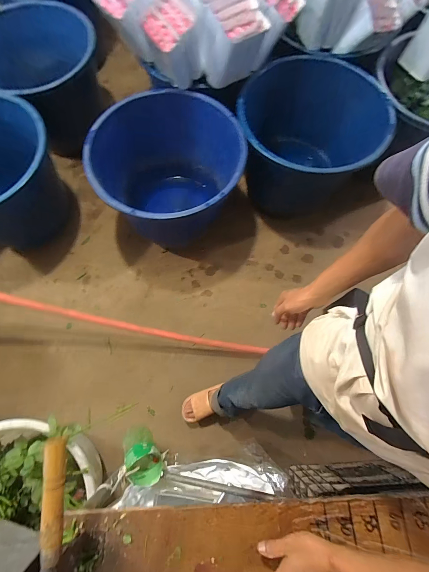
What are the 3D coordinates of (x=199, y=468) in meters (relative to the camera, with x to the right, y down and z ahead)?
(-0.054, 0.623, 0.842)

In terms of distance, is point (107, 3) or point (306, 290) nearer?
point (306, 290)

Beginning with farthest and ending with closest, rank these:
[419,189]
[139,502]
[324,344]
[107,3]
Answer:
[107,3], [139,502], [324,344], [419,189]

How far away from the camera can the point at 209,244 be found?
1.49 metres

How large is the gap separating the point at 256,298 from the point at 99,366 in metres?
0.87

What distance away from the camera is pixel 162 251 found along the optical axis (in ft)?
4.65

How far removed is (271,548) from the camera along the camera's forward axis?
16.15 inches

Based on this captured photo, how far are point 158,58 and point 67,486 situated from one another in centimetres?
164.4

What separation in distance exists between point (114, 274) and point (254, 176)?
879 mm

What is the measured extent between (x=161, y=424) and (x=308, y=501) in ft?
2.64

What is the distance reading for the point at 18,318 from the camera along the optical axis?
52.25 inches

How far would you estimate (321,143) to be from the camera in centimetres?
139.1

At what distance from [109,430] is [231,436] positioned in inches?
21.59

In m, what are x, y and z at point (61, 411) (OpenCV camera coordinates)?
(-0.758, 0.623, 1.197)

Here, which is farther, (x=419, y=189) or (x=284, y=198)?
(x=284, y=198)

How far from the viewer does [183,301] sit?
1350mm

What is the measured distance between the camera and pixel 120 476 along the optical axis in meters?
0.68

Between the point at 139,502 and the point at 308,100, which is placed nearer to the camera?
the point at 139,502

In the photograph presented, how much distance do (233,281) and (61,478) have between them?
113.8 cm

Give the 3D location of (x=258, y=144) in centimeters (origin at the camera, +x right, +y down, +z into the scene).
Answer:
(16.9, -55.9, 110.5)

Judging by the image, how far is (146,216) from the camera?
995mm

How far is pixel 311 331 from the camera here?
1.878ft

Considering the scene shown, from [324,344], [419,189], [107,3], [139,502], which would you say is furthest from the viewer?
[107,3]
